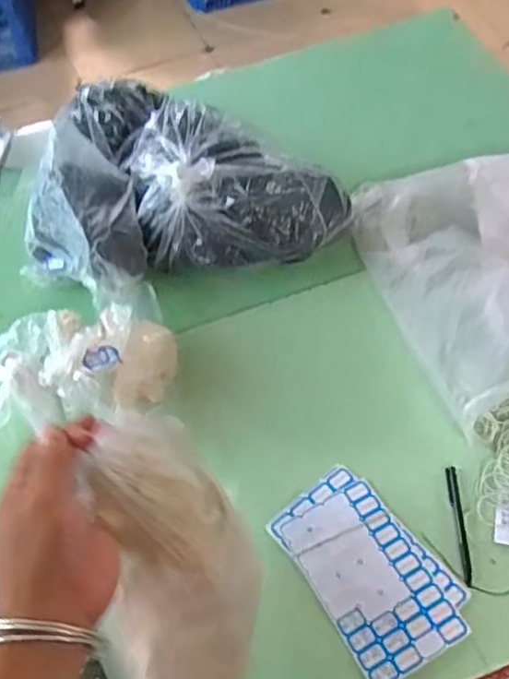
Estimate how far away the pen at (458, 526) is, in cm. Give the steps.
Edge pixels: (449, 467), (469, 587)
Actual size parallel to the image plane ≈ 13.9 cm
Apparent size = √((469 − 449)² + (587 − 467)²) = 122 px
Focal length ≈ 630 px
Depth = focal length × actual size / apparent size = 630 × 13.9 / 122 = 71.8 cm
